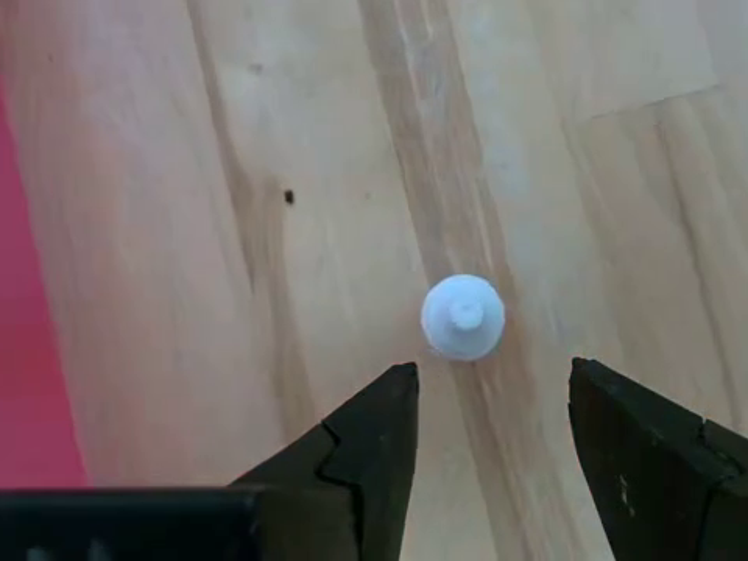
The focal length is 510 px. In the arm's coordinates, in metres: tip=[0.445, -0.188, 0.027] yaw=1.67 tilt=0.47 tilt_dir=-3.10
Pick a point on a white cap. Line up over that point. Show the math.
White cap: at (463, 317)
Where the gripper would land: (477, 367)
Offset right in the image ≈ -0.005 m
Offset up in the image ≈ 0.014 m
Image right, in the arm's axes = (cos(yaw), sin(yaw)) = (cos(1.67), sin(1.67)) = (-0.099, 0.995)
Image up, in the arm's axes = (-sin(yaw), cos(yaw)) = (-0.995, -0.099)
Move = offset right × image right + offset up × image up = -0.005 × (-0.099, 0.995) + 0.014 × (-0.995, -0.099) = (-0.013, -0.006) m
Goal = tip + move = (0.445, -0.188) + (-0.013, -0.006) = (0.432, -0.194) m
Length of the move = √((-0.013)² + (-0.006)²) = 0.014 m
Lined up before the move (within 0.02 m)? 0.014 < 0.02, so yes
